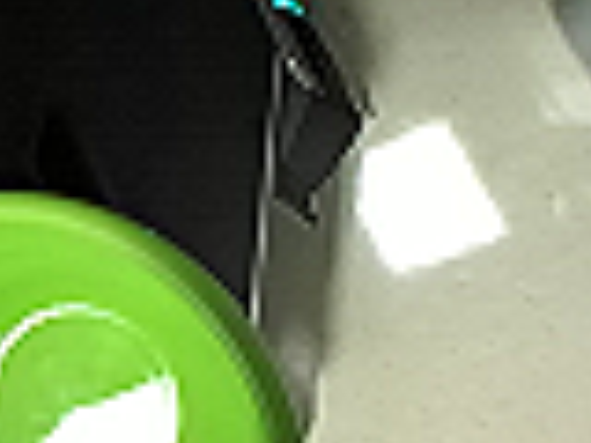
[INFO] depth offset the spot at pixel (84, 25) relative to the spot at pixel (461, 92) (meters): -0.24
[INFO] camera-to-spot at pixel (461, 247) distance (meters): 0.82
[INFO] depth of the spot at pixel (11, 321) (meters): 0.18
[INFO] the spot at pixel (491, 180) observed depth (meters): 0.80
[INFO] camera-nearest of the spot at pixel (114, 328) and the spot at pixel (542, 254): spot at pixel (114, 328)
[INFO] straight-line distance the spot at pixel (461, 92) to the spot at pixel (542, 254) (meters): 0.20
